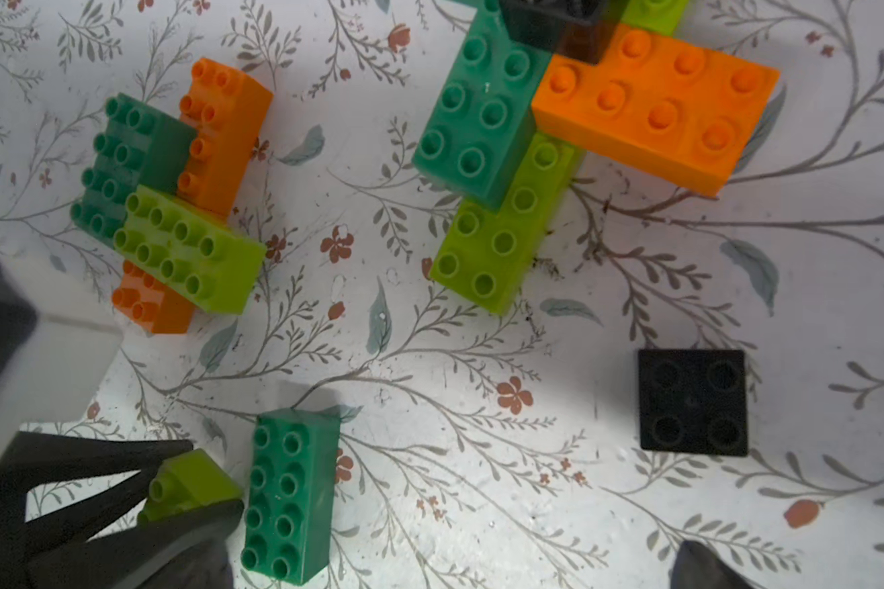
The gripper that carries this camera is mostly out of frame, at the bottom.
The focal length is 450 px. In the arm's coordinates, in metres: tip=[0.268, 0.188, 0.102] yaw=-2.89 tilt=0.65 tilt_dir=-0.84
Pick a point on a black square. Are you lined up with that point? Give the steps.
Black square: pixel (692, 402)
Going straight down, the gripper lands at: (530, 472)
Offset right in the picture ≈ 0.056 m
Offset up in the picture ≈ 0.029 m
Picture right, in the arm's axes = (cos(yaw), sin(yaw)) = (cos(-2.89), sin(-2.89)) = (-0.969, -0.249)
Picture up, in the arm's axes = (-sin(yaw), cos(yaw)) = (0.249, -0.969)
Move = offset right · picture right + offset up · picture up = 0.056 · (-0.969, -0.249) + 0.029 · (0.249, -0.969) = (-0.047, -0.042) m
Goal = tip + move = (0.268, 0.188) + (-0.047, -0.042) = (0.221, 0.146) m
Distance to move = √((-0.047)² + (-0.042)²) = 0.063 m
Lined up (within 0.02 m)? 0.063 ≥ 0.02, so no
